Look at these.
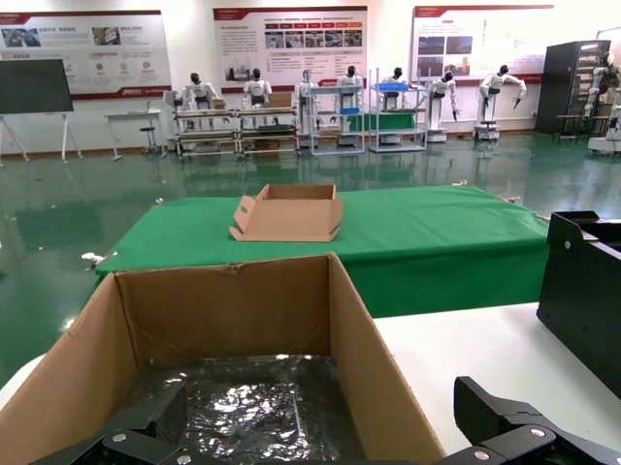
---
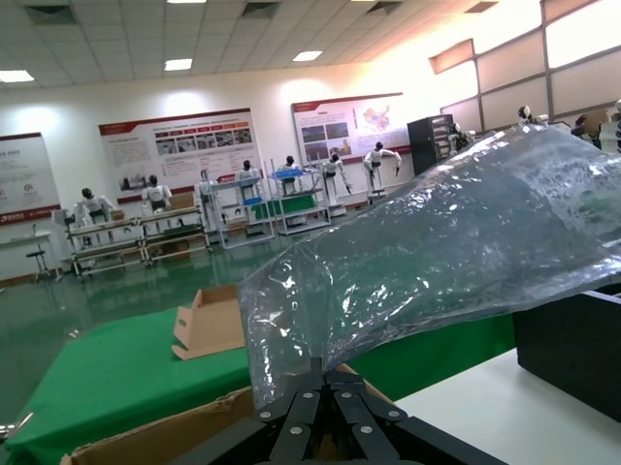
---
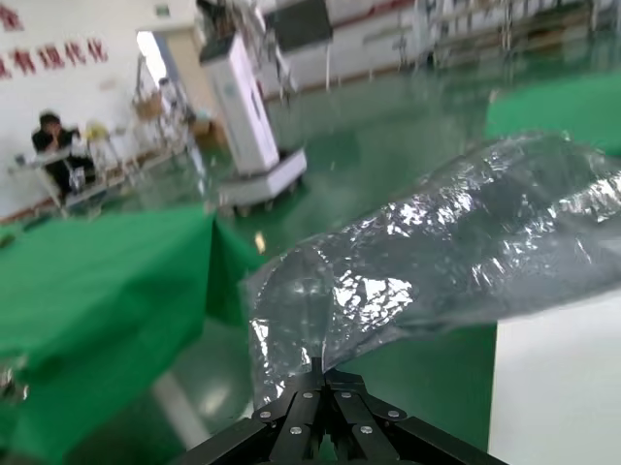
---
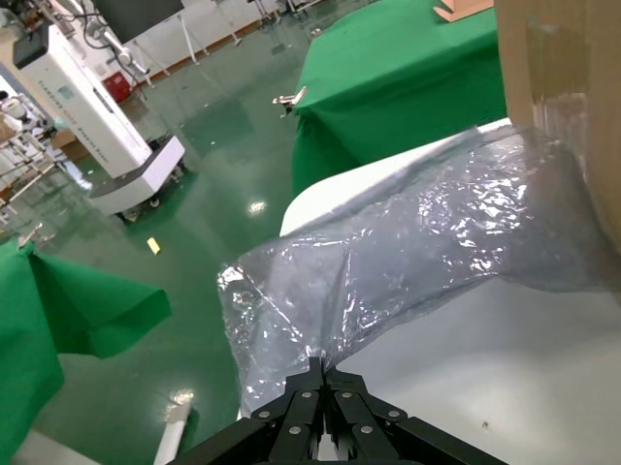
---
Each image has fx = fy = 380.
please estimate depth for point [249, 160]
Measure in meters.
roughly 2.64m
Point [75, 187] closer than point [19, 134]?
yes
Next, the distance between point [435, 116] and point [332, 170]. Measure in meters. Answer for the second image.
roughly 2.73m
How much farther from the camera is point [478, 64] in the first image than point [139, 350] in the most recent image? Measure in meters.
5.93m
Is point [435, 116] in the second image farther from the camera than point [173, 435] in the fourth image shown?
yes
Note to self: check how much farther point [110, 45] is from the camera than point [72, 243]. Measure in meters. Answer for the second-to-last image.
roughly 4.91m
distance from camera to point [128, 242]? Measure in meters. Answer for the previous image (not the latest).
roughly 0.80m
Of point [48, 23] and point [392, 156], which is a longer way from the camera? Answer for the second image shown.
point [392, 156]
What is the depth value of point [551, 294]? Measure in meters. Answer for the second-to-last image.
roughly 0.18m
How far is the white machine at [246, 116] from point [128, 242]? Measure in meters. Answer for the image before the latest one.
roughly 2.05m
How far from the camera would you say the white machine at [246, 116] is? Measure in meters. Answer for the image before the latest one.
roughly 2.68m
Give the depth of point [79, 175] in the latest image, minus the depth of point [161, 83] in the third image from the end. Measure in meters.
-3.31m
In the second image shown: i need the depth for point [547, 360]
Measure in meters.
roughly 0.51m
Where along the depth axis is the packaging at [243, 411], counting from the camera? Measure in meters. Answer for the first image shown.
roughly 0.37m
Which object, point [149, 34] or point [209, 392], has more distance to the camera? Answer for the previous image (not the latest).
point [149, 34]
